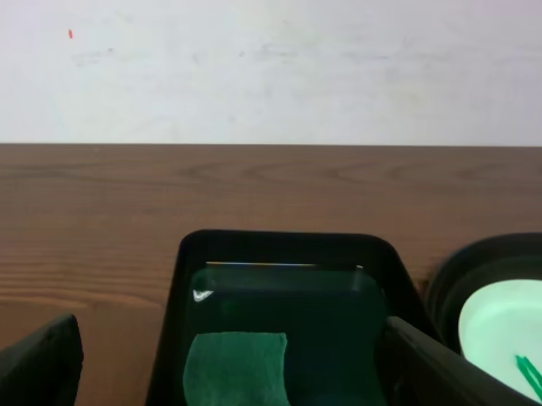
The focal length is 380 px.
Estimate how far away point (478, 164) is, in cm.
56.3
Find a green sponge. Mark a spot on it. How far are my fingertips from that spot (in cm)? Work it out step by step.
Where the fingertips would meet: pixel (226, 335), depth ~ 9.5 cm
Green sponge: pixel (233, 375), depth ~ 23.6 cm
Ahead = object depth - fingertip depth = 23.6 - 9.5 = 14.1 cm
Right of the fingertips ~ 0.2 cm
Down from the fingertips ~ 7.5 cm
Distance = sqrt(ahead**2 + right**2 + down**2) = sqrt(14.1**2 + 0.2**2 + 7.5**2) = 16.0 cm
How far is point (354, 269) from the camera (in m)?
0.354
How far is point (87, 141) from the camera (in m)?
0.606
